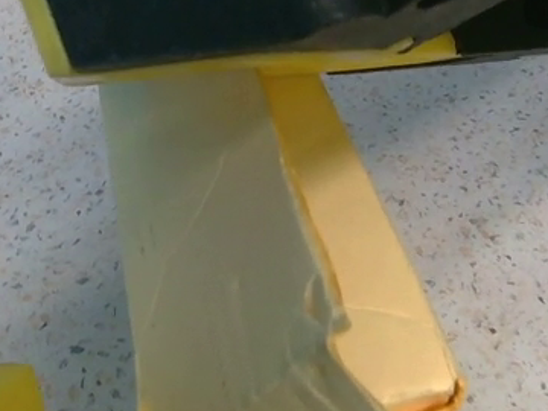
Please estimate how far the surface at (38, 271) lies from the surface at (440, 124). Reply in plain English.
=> Straight-line distance, the surface at (38, 271) to the surface at (440, 124): 17.3 cm.
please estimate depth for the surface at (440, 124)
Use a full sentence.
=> The distance between the lens and the surface at (440, 124) is 25.5 cm.
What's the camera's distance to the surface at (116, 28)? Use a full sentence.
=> The z-distance from the camera to the surface at (116, 28) is 6.0 cm.
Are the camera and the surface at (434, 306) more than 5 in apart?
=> Yep.
